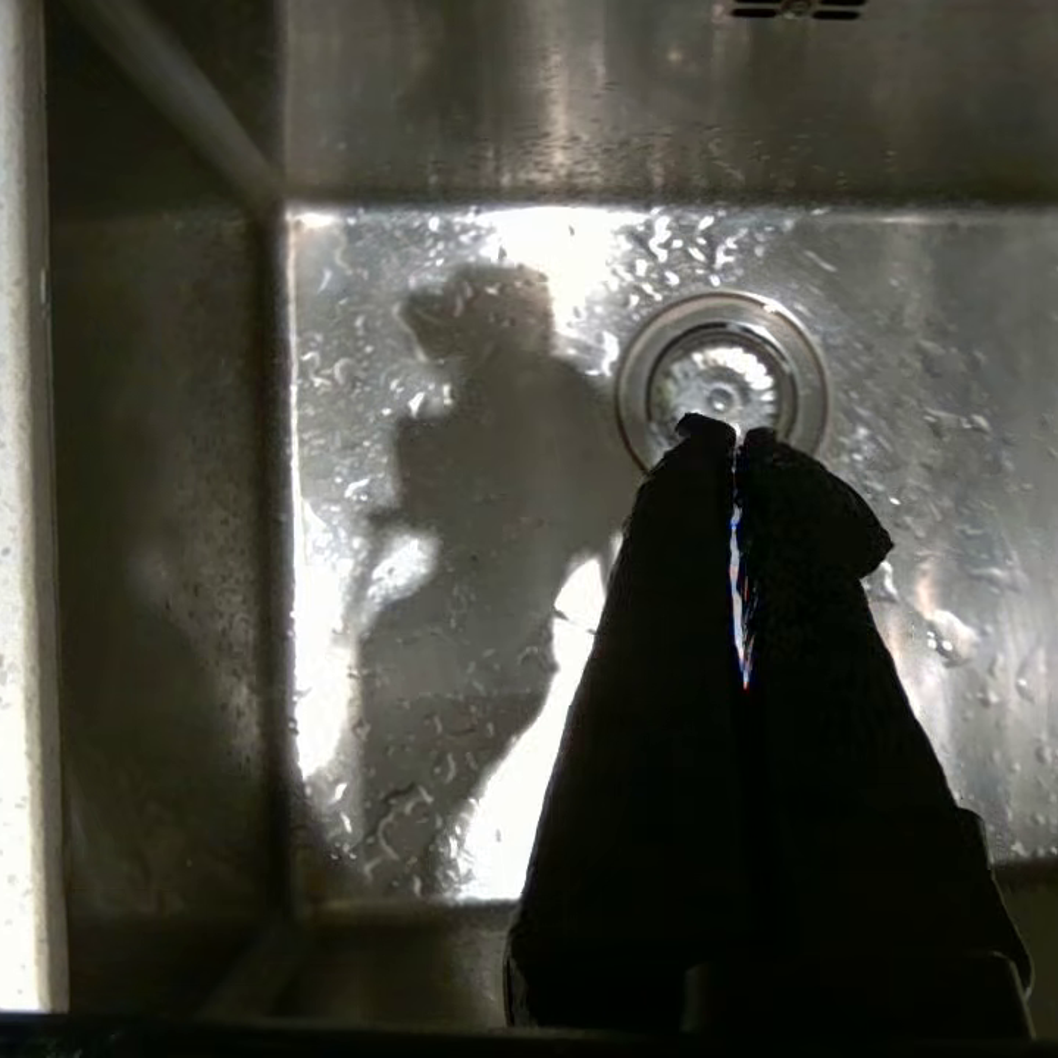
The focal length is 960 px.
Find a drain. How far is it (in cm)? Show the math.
Position in the image: (720, 357)
Opposite edges: (617, 386), (820, 366)
Apparent span = sqrt((820 - 617)^2 + (386 - 366)^2) = 204 px
Physical span ≈ 11.1 cm
Distance from the camera = focal length * physical span / apparent span = 960 * 11.1 / 204 = 52.2 cm
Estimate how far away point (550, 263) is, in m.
0.51
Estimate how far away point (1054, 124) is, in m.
0.43
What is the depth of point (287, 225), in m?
0.50
